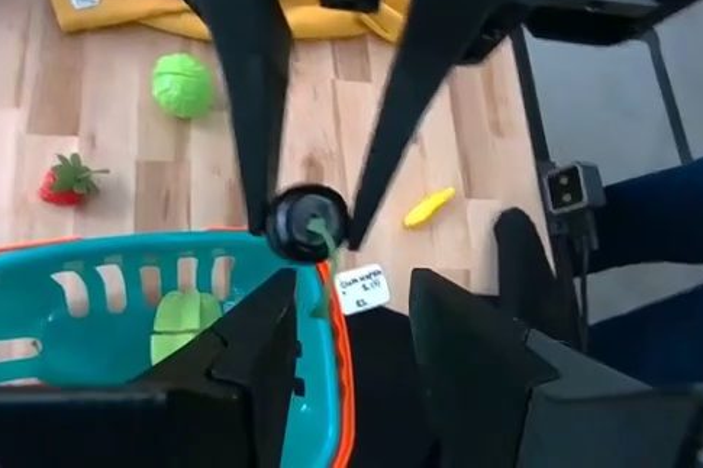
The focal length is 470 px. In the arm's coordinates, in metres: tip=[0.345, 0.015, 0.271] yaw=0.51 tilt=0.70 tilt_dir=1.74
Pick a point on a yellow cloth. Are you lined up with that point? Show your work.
Yellow cloth: pixel (157, 9)
Where the gripper would land if lowered vertically: (236, 339)
Offset right in the image ≈ -0.085 m
Offset up in the image ≈ 0.280 m
Image right, in the arm's axes = (cos(yaw), sin(yaw)) = (cos(0.51), sin(0.51)) = (0.873, 0.488)
Image up, in the arm's axes = (-sin(yaw), cos(yaw)) = (-0.488, 0.873)
Move = offset right × image right + offset up × image up = -0.085 × (0.873, 0.488) + 0.280 × (-0.488, 0.873) = (-0.211, 0.203) m
Goal = tip + move = (0.345, 0.015) + (-0.211, 0.203) = (0.134, 0.218) m
Length of the move = √((-0.211)² + 0.203²) = 0.293 m
Lined up (within 0.02 m)? 0.293 ≥ 0.02, so no
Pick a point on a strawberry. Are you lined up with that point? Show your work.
Strawberry: pixel (65, 187)
Where the gripper would land if lowered vertically: (236, 339)
Offset right in the image ≈ -0.133 m
Offset up in the image ≈ 0.105 m
Image right, in the arm's axes = (cos(yaw), sin(yaw)) = (cos(0.51), sin(0.51)) = (0.873, 0.488)
Image up, in the arm's axes = (-sin(yaw), cos(yaw)) = (-0.488, 0.873)
Move = offset right × image right + offset up × image up = -0.133 × (0.873, 0.488) + 0.105 × (-0.488, 0.873) = (-0.167, 0.027) m
Goal = tip + move = (0.345, 0.015) + (-0.167, 0.027) = (0.178, 0.042) m
Length of the move = √((-0.167)² + 0.027²) = 0.169 m
Lined up (within 0.02 m)? 0.169 ≥ 0.02, so no
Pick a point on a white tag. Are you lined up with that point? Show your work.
White tag: pixel (363, 289)
Where the gripper would land if lowered vertically: (236, 339)
Offset right in the image ≈ 0.108 m
Offset up in the image ≈ 0.044 m
Image right, in the arm's axes = (cos(yaw), sin(yaw)) = (cos(0.51), sin(0.51)) = (0.873, 0.488)
Image up, in the arm's axes = (-sin(yaw), cos(yaw)) = (-0.488, 0.873)
Move = offset right × image right + offset up × image up = 0.108 × (0.873, 0.488) + 0.044 × (-0.488, 0.873) = (0.073, 0.091) m
Goal = tip + move = (0.345, 0.015) + (0.073, 0.091) = (0.418, 0.106) m
Length of the move = √(0.073² + 0.091²) = 0.117 m
Lined up (within 0.02 m)? 0.117 ≥ 0.02, so no
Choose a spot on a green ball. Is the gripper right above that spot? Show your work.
Green ball: pixel (181, 78)
Where the gripper would land if lowered vertically: (236, 339)
Offset right in the image ≈ -0.058 m
Offset up in the image ≈ 0.202 m
Image right, in the arm's axes = (cos(yaw), sin(yaw)) = (cos(0.51), sin(0.51)) = (0.873, 0.488)
Image up, in the arm's axes = (-sin(yaw), cos(yaw)) = (-0.488, 0.873)
Move = offset right × image right + offset up × image up = -0.058 × (0.873, 0.488) + 0.202 × (-0.488, 0.873) = (-0.149, 0.148) m
Goal = tip + move = (0.345, 0.015) + (-0.149, 0.148) = (0.196, 0.163) m
Length of the move = √((-0.149)² + 0.148²) = 0.210 m
Lined up (within 0.02 m)? 0.210 ≥ 0.02, so no
